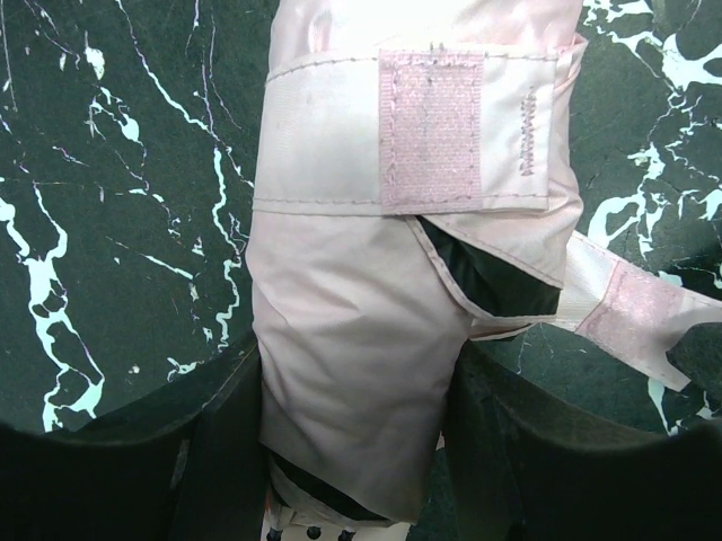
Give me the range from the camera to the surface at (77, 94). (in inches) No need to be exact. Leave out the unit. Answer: 6
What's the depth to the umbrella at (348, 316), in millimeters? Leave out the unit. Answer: 100
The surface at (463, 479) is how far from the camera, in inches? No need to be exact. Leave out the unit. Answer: 5
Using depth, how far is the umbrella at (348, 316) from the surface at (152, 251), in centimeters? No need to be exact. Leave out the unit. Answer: 9
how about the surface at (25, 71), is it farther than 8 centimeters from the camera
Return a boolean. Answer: True
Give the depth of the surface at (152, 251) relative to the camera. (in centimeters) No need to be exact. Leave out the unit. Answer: 16
